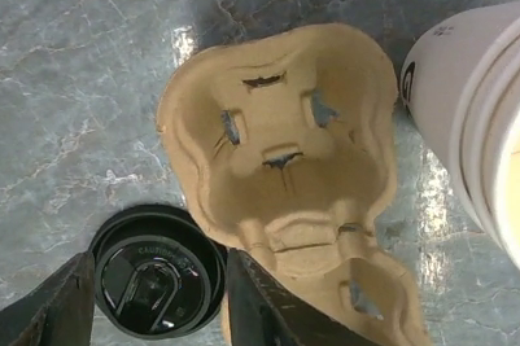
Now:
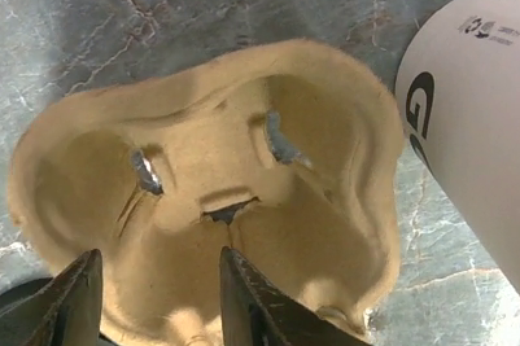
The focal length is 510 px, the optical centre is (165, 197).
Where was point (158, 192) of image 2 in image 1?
[236, 143]
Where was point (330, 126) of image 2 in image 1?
[347, 89]
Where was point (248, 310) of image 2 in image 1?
on the gripper
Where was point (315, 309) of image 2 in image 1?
[333, 214]
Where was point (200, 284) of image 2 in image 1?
[262, 204]
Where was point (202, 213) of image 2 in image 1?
[263, 162]
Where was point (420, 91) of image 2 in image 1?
[409, 73]
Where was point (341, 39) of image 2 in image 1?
hidden
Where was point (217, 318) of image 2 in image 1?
[266, 222]
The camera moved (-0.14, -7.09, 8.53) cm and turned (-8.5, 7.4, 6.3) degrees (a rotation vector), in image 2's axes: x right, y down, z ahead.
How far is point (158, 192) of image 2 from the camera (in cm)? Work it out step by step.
In image 1: (236, 143)
Lens distortion: small
With the camera's turn undone = (236, 143) rotated by (8.5, -7.4, -6.3) degrees = (160, 62)
Disparity in y = 62 - 192 = -130 px
Pixels from centre = 62 - 197 = -135 px
Depth = (focal length * move down - pixels from centre * move ahead) / disparity = (510 * (-7.09) - (-135) * 8.53) / (-130) = (-3615.9 - (-1151.55)) / (-130) = -2464.35 / (-130) = 19.0 cm
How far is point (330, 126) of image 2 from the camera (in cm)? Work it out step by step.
In image 1: (347, 89)
Lens distortion: small
With the camera's turn undone = (347, 89) rotated by (8.5, -7.4, -6.3) degrees = (265, -4)
Disparity in y = -4 - 126 = -130 px
Pixels from centre = -4 - 197 = -201 px
Depth = (focal length * move down - pixels from centre * move ahead) / disparity = (510 * (-7.09) - (-201) * 8.53) / (-130) = (-3615.9 - (-1714.53)) / (-130) = -1901.37 / (-130) = 14.6 cm
